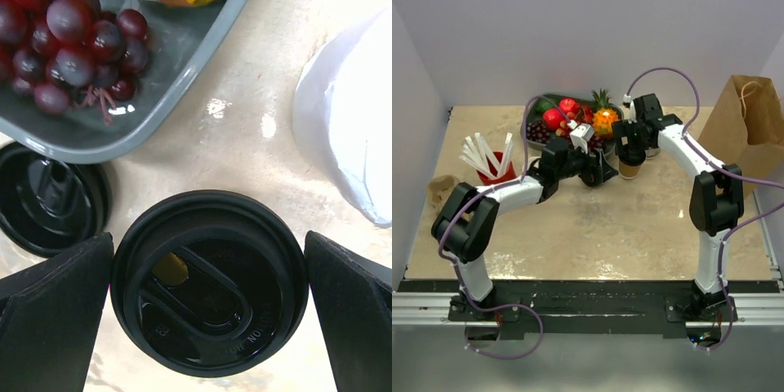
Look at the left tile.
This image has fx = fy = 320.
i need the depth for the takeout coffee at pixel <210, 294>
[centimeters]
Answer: 13.6
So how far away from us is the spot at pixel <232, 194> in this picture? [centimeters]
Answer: 13.3
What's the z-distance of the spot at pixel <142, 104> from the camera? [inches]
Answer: 9.3
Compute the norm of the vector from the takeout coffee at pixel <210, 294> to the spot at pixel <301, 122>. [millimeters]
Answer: 115
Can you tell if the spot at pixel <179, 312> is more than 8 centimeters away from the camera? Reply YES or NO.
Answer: YES.
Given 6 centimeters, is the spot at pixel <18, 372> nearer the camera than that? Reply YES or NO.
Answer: NO.
